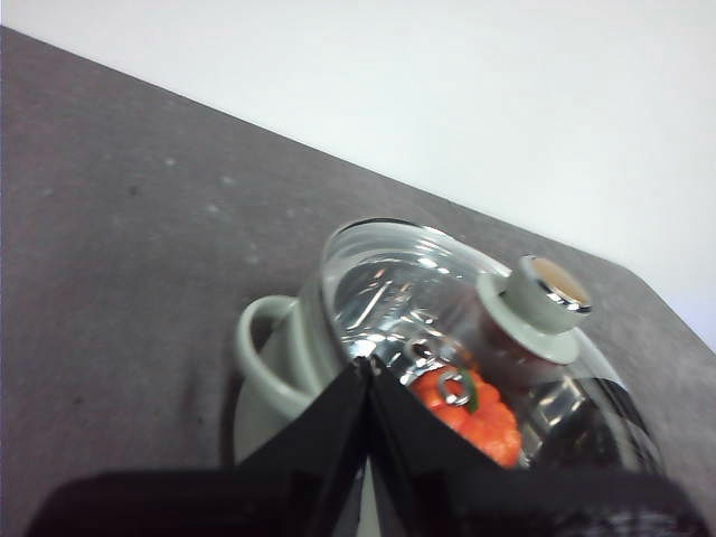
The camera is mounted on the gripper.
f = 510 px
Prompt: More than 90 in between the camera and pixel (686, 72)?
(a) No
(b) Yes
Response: a

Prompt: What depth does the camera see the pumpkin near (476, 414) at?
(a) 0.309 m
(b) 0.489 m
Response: a

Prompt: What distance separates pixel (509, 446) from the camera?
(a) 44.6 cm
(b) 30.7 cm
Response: b

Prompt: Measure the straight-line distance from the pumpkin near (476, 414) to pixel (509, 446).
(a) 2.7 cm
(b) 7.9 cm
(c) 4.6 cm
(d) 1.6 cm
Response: a

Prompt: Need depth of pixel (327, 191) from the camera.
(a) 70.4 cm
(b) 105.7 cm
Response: a

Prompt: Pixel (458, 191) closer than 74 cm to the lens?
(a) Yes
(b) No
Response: b

